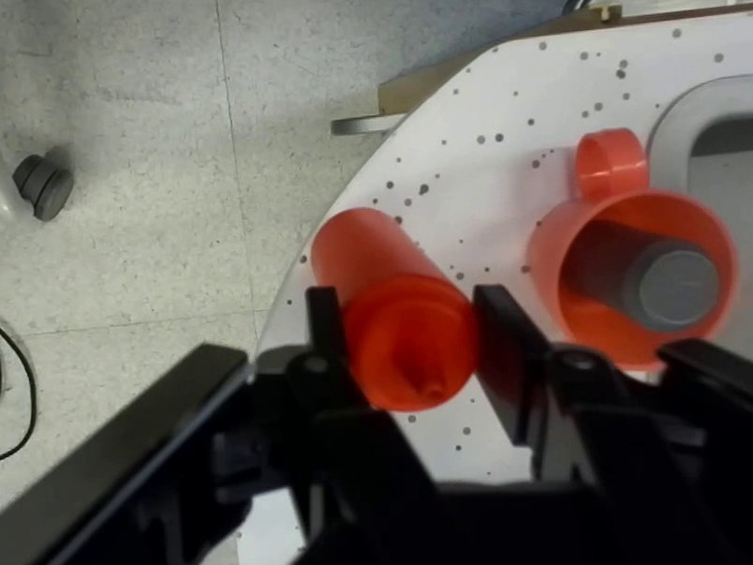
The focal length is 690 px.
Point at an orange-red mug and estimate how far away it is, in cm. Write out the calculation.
Pixel: (663, 214)
Edge pixels: (559, 326), (687, 196)
Apparent size = sqrt((687 - 559)^2 + (326 - 196)^2) = 182 px
Actual size: about 5.3 cm
Depth = focal length * actual size / apparent size = 690 * 5.3 / 182 = 20.1 cm
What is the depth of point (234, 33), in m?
0.775
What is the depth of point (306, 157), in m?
0.802
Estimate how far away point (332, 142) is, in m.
0.799
